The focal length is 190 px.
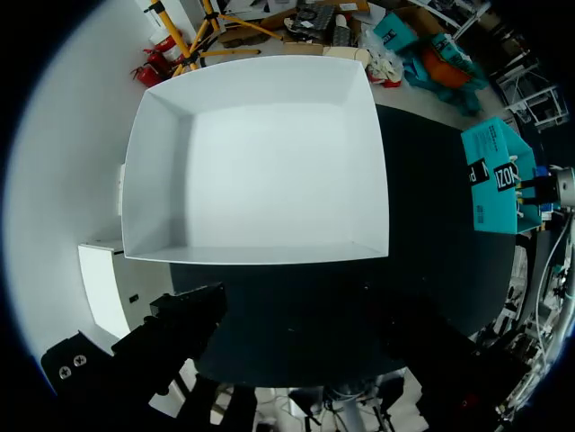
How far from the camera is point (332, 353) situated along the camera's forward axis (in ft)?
1.141

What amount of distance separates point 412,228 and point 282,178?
290 millimetres

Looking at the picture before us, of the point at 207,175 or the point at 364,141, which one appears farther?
the point at 207,175

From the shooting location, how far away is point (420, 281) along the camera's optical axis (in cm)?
34.8

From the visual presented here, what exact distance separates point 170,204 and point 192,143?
0.455 ft

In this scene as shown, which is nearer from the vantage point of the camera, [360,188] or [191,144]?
[360,188]

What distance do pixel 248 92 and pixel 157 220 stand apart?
0.301 meters

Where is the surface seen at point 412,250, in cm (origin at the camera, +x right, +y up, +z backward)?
(25.9, -6.4, -34.8)

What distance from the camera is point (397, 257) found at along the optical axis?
34.8 cm

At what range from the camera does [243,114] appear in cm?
34.1

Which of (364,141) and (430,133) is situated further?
(430,133)

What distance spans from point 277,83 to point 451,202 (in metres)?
0.472

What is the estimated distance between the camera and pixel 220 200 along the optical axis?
1.128 ft

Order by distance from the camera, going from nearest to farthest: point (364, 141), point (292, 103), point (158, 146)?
point (364, 141) → point (158, 146) → point (292, 103)

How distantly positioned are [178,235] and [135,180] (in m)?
0.151

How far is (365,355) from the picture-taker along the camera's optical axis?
0.348 metres

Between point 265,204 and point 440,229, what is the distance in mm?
401

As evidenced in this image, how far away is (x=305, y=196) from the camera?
345mm

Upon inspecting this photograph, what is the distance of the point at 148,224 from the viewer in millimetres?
272

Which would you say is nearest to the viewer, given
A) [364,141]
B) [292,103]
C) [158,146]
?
[364,141]

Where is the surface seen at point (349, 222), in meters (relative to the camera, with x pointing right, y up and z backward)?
(0.105, -0.003, -0.346)

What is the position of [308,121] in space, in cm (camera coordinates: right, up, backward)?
(3.2, 19.9, -34.2)

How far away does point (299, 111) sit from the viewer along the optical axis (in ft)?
1.121
